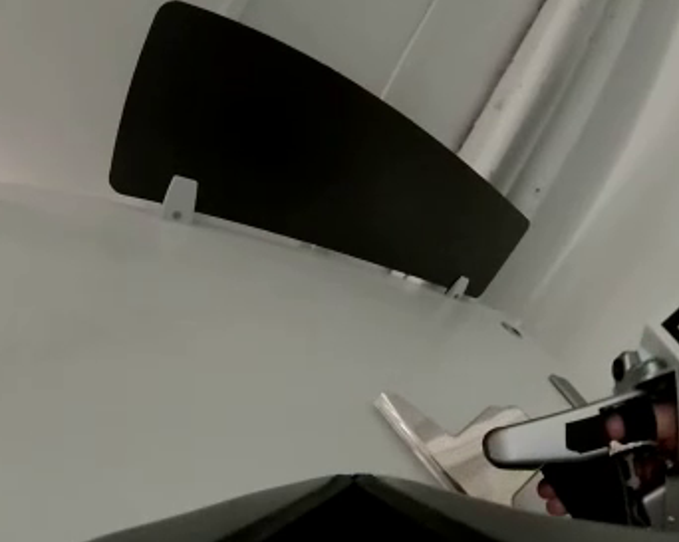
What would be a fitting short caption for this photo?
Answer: Black panel on a white surface
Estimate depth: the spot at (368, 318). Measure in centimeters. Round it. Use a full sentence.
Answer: The spot at (368, 318) has a depth from the camera of 38 cm.
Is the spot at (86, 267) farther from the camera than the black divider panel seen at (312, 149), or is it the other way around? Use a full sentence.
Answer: Of the spot at (86, 267) and the black divider panel seen at (312, 149), the more distant from the viewpoint is the black divider panel seen at (312, 149).
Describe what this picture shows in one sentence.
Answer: A tilted view of a pale surface with a black panel held up by two small light-coloured clips, with a metal and black mechanism and some fingertips at the lower right.
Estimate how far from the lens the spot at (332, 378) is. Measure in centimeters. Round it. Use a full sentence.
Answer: The spot at (332, 378) has a depth from the camera of 25 cm.
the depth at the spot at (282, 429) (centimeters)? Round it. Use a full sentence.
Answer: The depth of the spot at (282, 429) is 18 cm.
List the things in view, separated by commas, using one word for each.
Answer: panel, clips, table, wall, fingers
